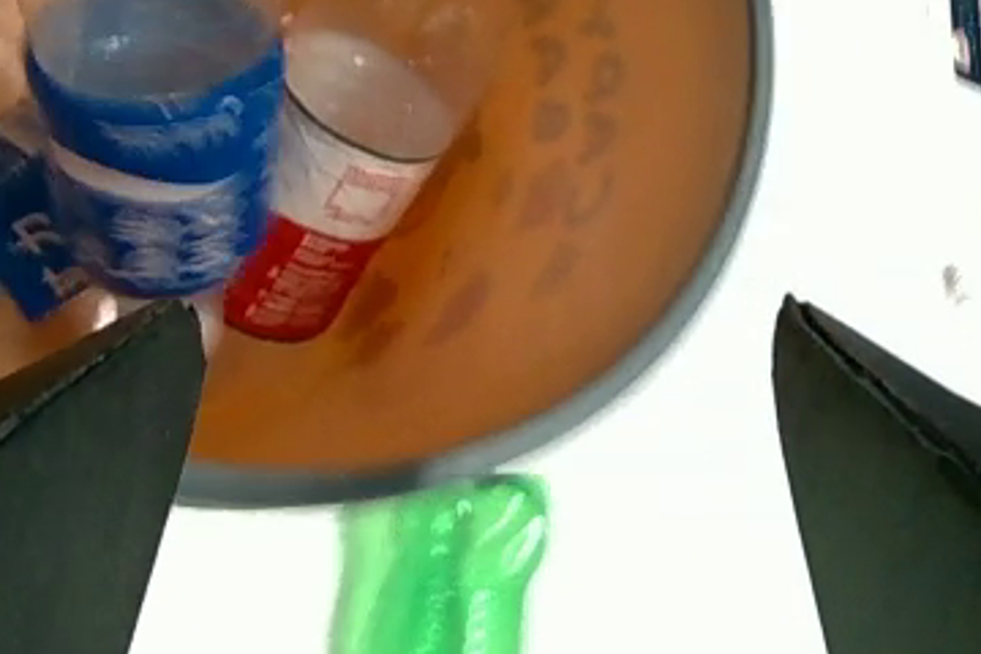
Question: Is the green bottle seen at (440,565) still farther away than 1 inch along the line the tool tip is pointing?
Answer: Yes.

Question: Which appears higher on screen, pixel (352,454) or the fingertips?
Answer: The fingertips.

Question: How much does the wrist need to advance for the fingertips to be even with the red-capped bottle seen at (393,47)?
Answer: 7.0 inches.

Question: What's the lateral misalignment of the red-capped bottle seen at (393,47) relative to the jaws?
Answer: Left: 1.5 inches.

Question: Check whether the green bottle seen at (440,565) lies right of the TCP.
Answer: No.

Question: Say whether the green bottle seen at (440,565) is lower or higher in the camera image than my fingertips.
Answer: Lower.

